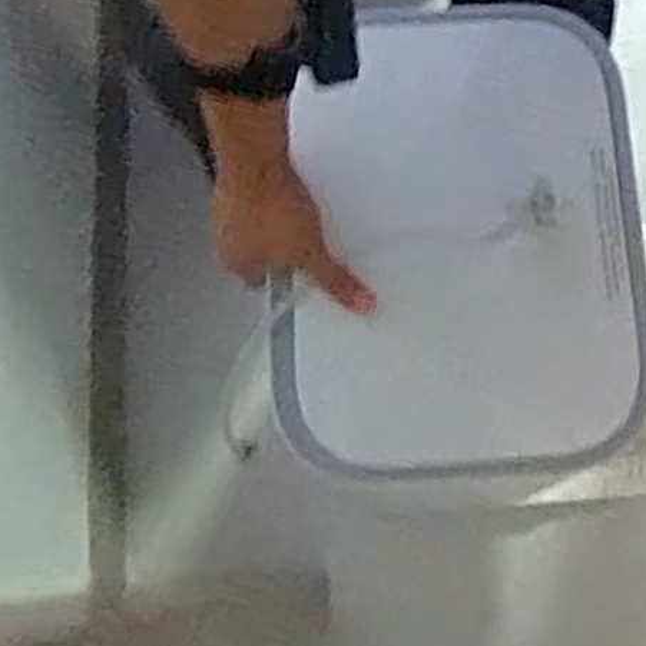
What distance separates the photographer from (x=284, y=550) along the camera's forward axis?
125.1 centimetres

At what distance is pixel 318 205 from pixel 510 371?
0.17 metres

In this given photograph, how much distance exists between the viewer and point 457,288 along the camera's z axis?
0.66m

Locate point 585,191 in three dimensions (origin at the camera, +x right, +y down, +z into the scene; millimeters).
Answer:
(179, -90, 654)

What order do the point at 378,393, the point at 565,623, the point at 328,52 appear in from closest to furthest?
the point at 328,52
the point at 378,393
the point at 565,623

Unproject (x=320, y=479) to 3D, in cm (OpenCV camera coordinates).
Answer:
(-0.1, 19.5, 127.7)

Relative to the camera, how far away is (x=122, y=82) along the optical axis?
1290 millimetres

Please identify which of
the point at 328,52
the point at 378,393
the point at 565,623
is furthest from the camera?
the point at 565,623

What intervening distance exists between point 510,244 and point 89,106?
73.5cm

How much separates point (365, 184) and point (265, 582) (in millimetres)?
714

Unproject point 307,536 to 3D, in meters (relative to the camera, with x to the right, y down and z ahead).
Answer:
(-0.016, 0.262, 1.260)

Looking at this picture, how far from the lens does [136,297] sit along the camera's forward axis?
1.29m

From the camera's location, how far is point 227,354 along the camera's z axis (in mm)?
1302

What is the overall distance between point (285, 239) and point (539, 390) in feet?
0.64

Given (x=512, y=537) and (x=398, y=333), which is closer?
(x=398, y=333)

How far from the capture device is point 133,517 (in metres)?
1.22

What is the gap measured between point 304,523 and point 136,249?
40.4cm

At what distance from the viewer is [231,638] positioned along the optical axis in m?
1.22

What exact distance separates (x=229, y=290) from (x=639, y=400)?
0.77m

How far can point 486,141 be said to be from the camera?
66.3 centimetres

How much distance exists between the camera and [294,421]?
648mm

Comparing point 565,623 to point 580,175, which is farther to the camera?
point 565,623

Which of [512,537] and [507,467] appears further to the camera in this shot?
[512,537]
